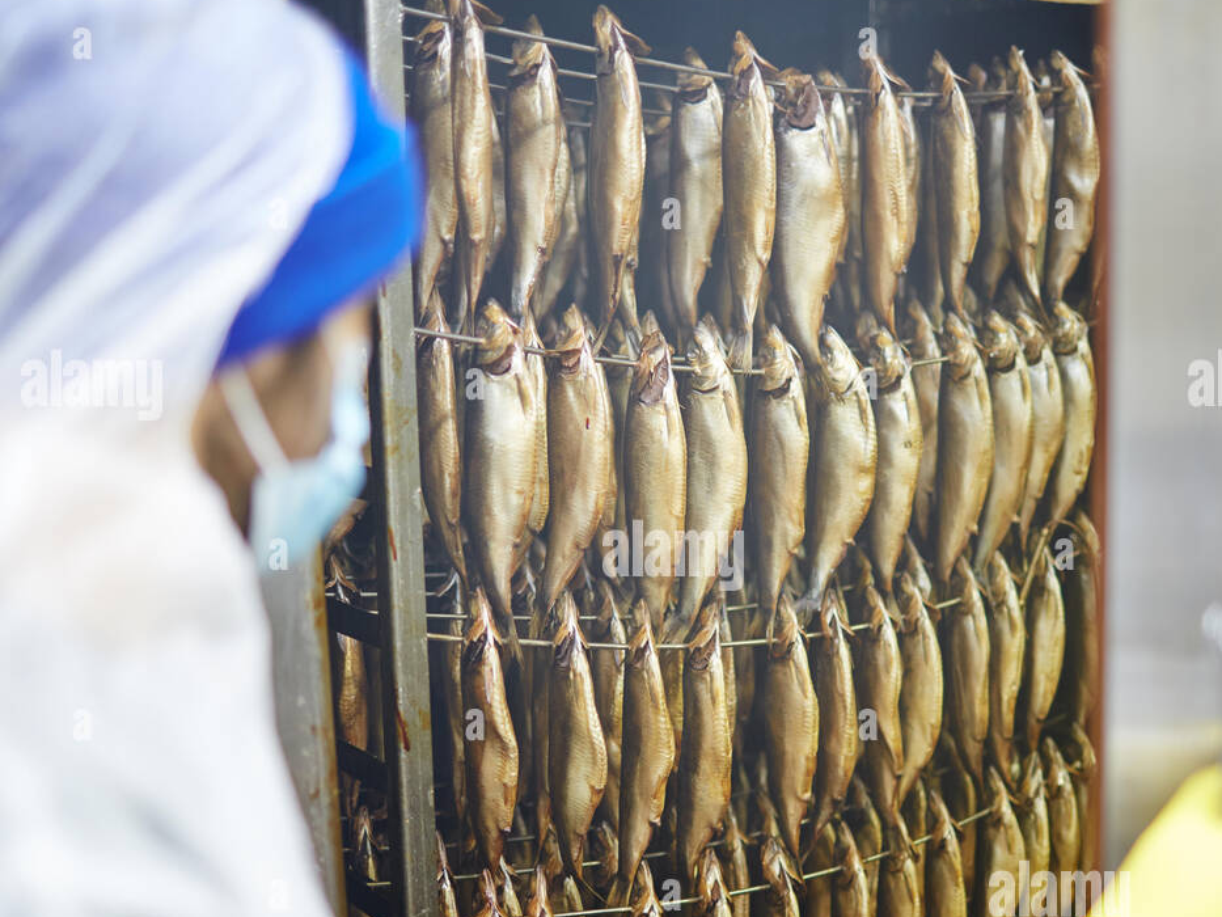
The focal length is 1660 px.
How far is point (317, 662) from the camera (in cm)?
95.6
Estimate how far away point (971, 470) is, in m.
1.018
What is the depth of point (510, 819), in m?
0.962
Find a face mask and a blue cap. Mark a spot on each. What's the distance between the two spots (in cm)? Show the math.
Face mask: at (308, 478), depth ≈ 76.5 cm
Blue cap: at (338, 233), depth ≈ 70.7 cm
Gap in the image plane ≈ 10.3 cm
Depth gap = 76.5 - 70.7 = 5.8 cm
Distance = sqrt(gap in the image plane^2 + depth gap^2) = sqrt(10.3^2 + 5.8^2) = 11.8 cm
